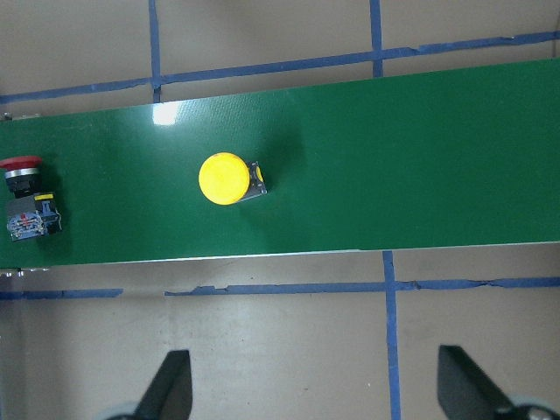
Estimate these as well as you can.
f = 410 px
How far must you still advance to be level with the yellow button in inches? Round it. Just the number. 6
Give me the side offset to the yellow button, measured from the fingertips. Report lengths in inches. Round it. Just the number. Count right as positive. -2
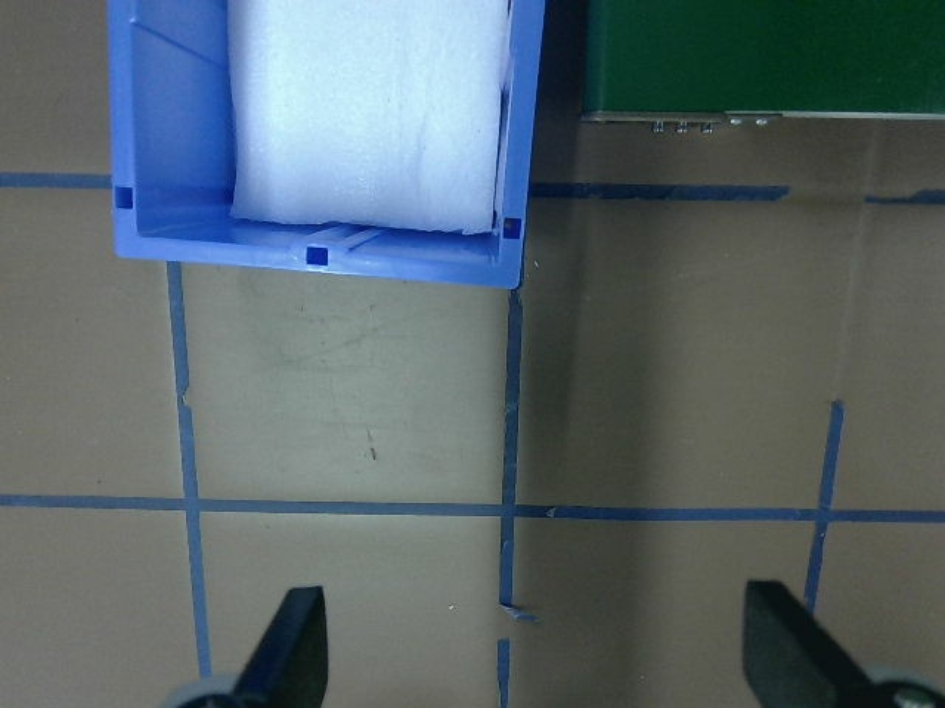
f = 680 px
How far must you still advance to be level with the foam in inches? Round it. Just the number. 11
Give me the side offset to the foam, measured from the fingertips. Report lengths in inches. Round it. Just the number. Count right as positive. -3
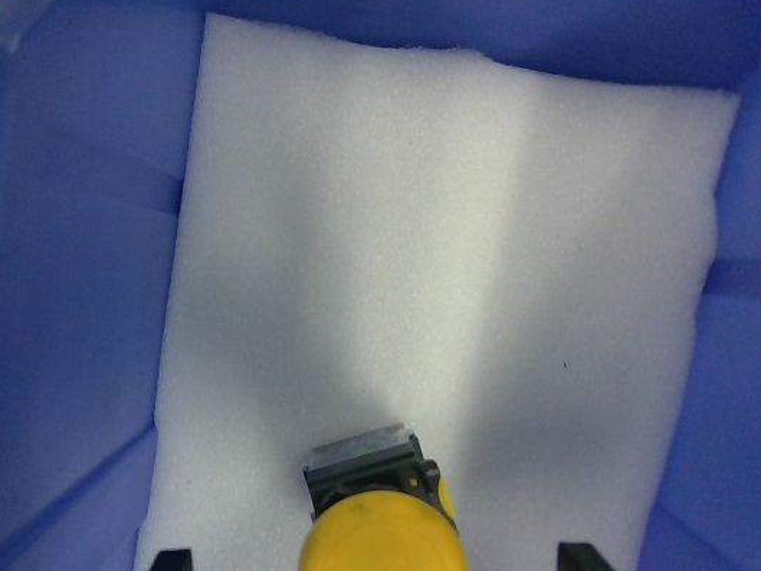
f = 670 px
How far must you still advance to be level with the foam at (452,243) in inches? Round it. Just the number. 2
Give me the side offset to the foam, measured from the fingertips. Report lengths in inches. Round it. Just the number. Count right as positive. +1
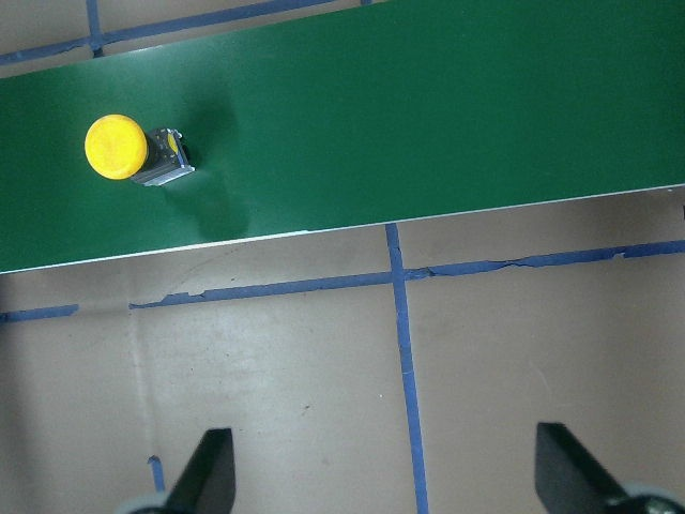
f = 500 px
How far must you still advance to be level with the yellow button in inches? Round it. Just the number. 6
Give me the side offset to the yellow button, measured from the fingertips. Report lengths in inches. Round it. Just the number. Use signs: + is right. -6
